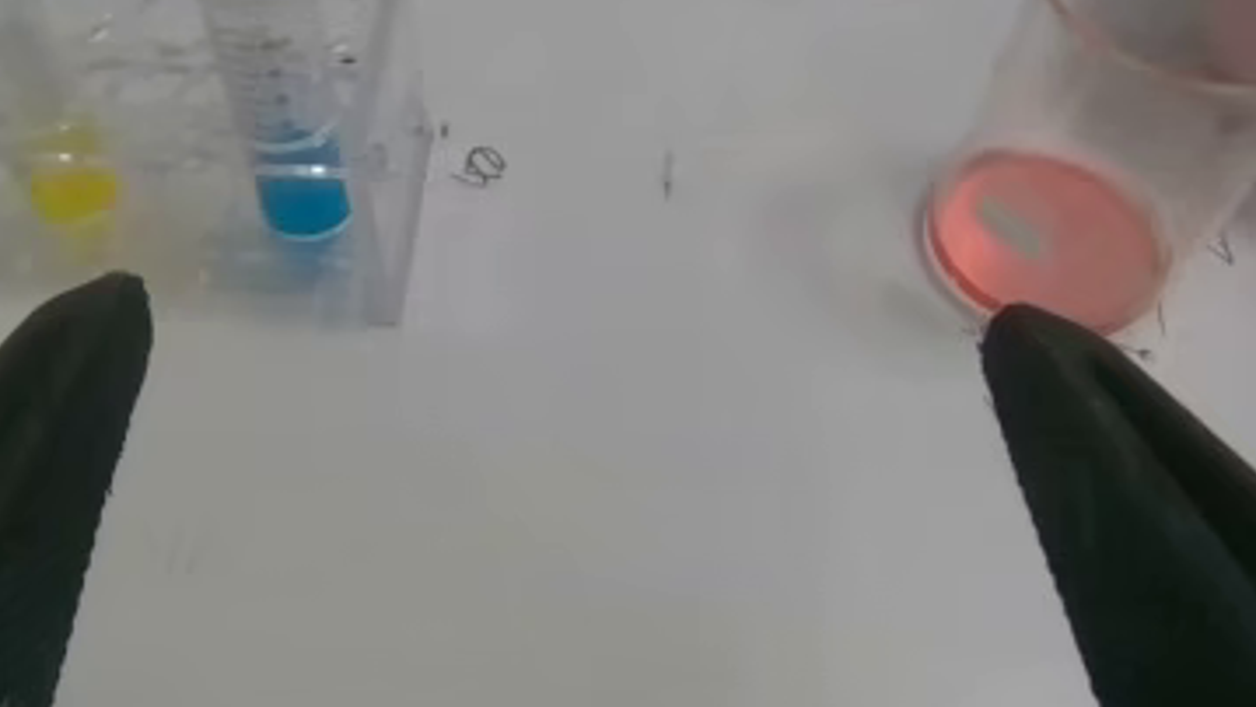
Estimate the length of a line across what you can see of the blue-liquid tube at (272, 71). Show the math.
Real span ≈ 2.6 cm
Edges: (224, 81), (327, 61)
Apparent span = √((327 - 224)² + (81 - 61)²) = 105 px
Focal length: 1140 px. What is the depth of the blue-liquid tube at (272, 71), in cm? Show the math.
Depth = focal length · real span / apparent span = 1140 · 2.6 / 105 = 28.2 cm
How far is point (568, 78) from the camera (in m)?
0.410
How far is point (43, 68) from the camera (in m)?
0.300
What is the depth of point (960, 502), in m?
0.314
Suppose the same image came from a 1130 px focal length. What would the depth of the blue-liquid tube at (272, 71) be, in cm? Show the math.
Depth = focal length · real span / apparent span = 1130 · 2.6 / 105 = 28.0 cm
